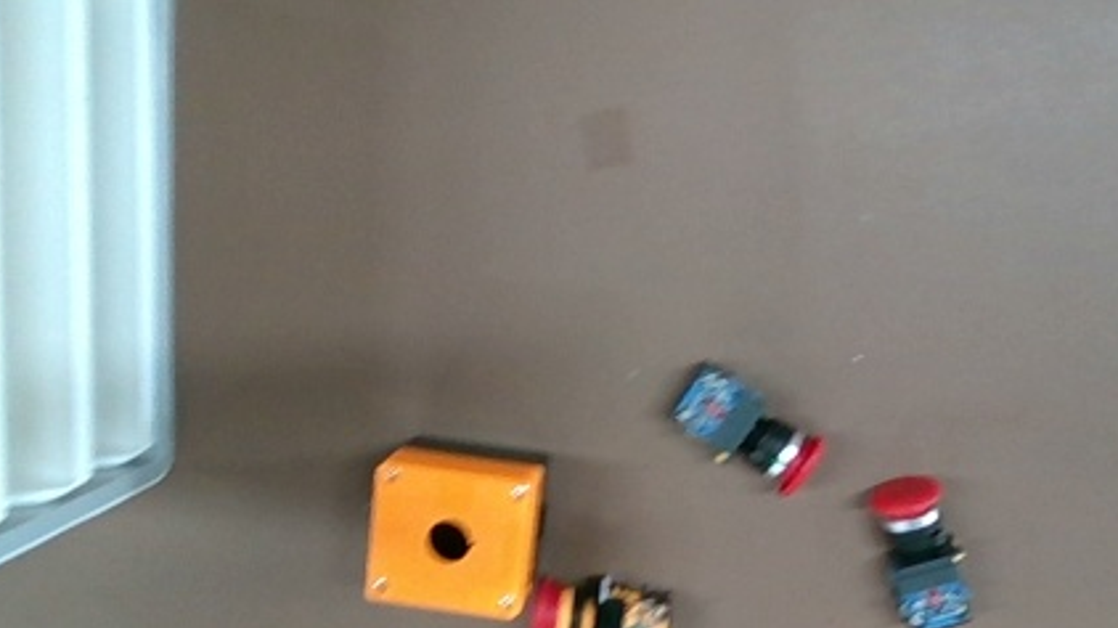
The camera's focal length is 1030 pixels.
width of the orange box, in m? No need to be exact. Approx. 0.08 m
